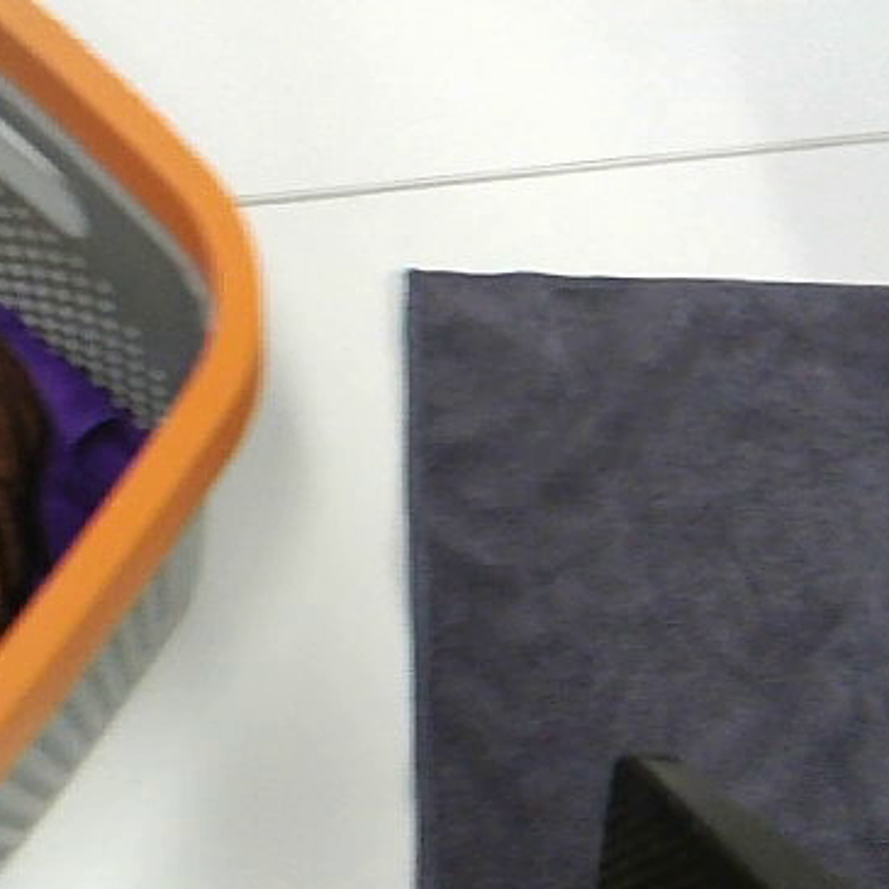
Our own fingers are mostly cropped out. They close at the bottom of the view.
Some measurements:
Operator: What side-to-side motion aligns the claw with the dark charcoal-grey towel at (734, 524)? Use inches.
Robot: 6.7 inches to the right
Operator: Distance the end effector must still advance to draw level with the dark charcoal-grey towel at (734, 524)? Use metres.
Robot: 0.303 metres
